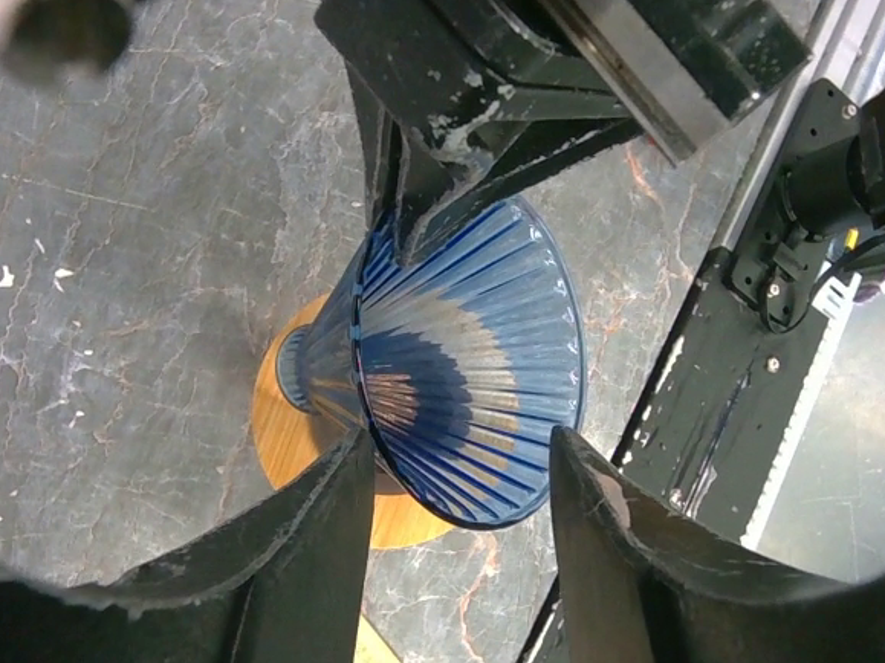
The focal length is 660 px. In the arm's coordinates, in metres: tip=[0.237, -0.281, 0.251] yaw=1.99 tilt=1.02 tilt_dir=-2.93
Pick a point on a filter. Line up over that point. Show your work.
Filter: at (433, 358)
Where the gripper would land: (407, 438)
Error right in the image ≈ 0.012 m
Error up in the image ≈ 0.026 m
Image right, in the arm's axes = (cos(yaw), sin(yaw)) = (cos(1.99), sin(1.99)) = (-0.407, 0.913)
Image up, in the arm's axes = (-sin(yaw), cos(yaw)) = (-0.913, -0.407)
Move = error right × image right + error up × image up = 0.012 × (-0.407, 0.913) + 0.026 × (-0.913, -0.407) = (-0.029, 0.000) m
Goal = tip + move = (0.237, -0.281) + (-0.029, 0.000) = (0.208, -0.281) m
Length of the move = √((-0.029)² + 0.000²) = 0.029 m
Lined up already (within 0.02 m)? 0.029 ≥ 0.02, so no
